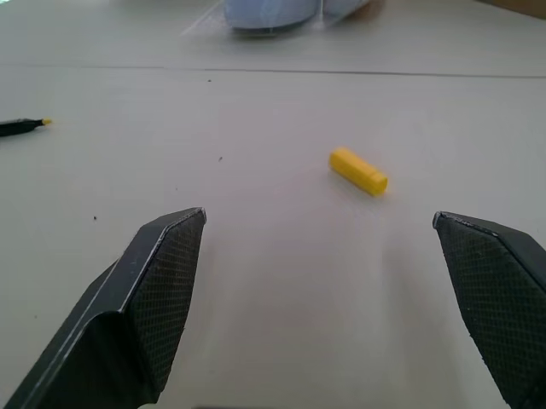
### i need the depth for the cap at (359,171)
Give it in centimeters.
17.0 centimeters or so.

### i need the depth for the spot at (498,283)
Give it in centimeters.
7.1 centimeters or so.

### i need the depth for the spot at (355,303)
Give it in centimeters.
12.4 centimeters or so.

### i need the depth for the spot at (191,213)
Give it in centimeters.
9.2 centimeters or so.

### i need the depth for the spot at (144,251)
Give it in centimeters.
6.8 centimeters or so.

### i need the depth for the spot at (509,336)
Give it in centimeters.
6.7 centimeters or so.

